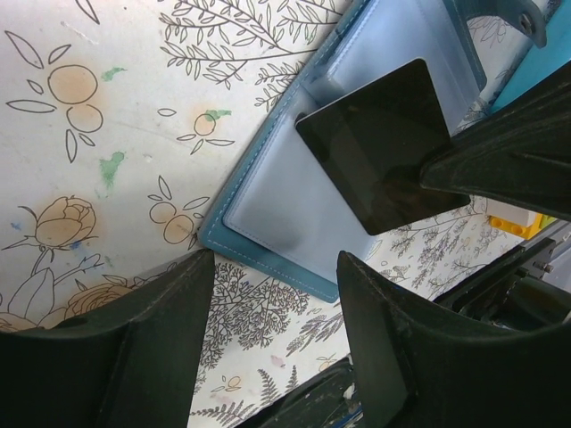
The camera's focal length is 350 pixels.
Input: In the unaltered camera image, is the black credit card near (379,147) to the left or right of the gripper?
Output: Right.
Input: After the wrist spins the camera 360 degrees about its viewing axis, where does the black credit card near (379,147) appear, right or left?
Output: Right.
